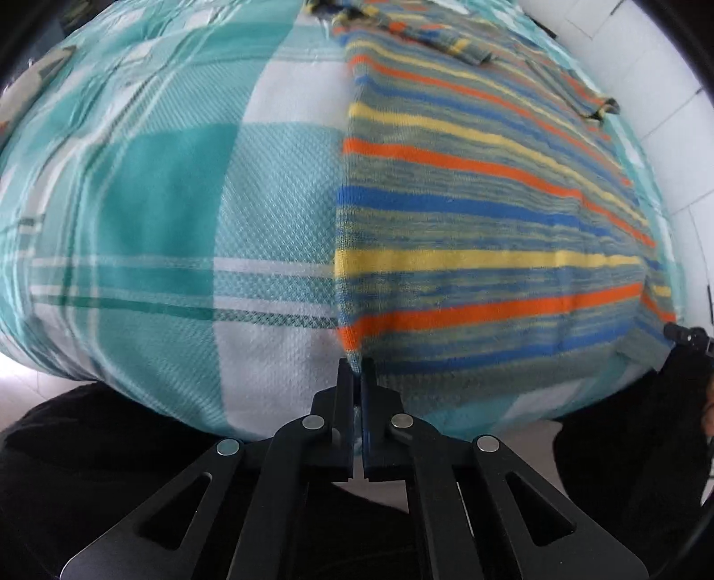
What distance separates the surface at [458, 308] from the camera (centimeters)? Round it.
The surface at [458, 308] sits about 13 centimeters away.
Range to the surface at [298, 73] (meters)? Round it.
Approximately 0.13 meters.
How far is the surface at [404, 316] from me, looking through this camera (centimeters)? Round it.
13 centimeters or so.
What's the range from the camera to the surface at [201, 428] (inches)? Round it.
It's 5 inches away.
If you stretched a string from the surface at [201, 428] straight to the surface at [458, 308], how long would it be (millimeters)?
That's roughly 156 millimeters.
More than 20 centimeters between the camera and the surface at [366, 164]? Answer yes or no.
No
